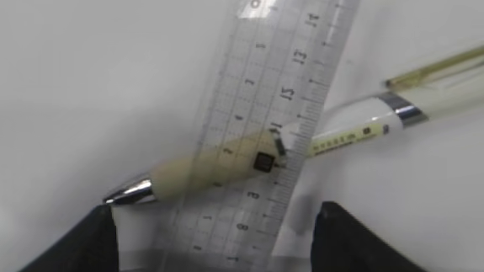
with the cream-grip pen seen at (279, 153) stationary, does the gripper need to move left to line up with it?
no
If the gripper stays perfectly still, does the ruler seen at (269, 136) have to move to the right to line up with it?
no
